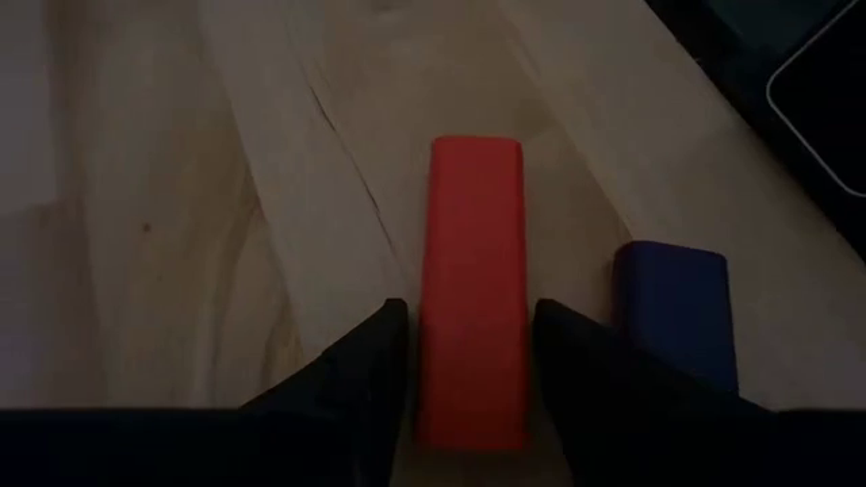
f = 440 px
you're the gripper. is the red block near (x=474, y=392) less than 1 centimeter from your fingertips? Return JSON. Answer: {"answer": false}
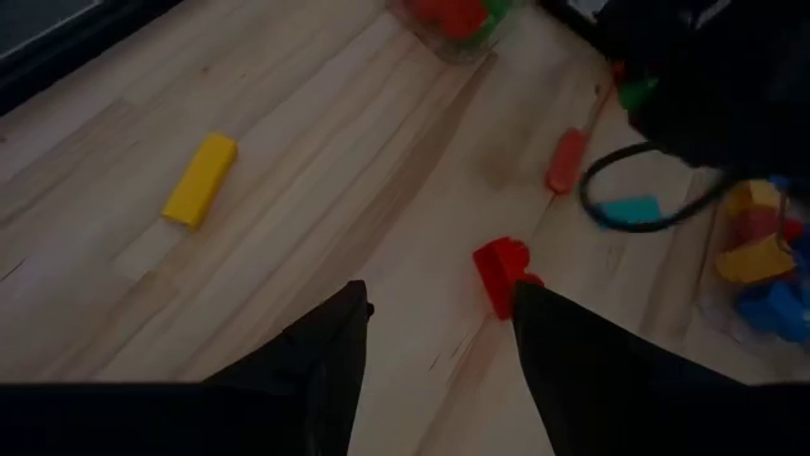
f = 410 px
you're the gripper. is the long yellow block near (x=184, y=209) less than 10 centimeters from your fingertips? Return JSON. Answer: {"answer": false}
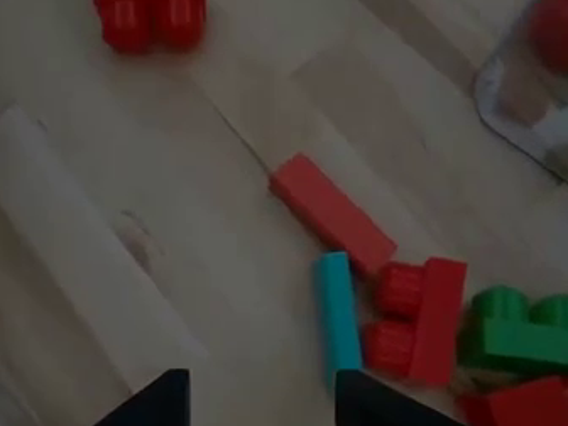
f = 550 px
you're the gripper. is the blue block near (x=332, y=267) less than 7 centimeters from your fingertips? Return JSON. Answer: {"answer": false}
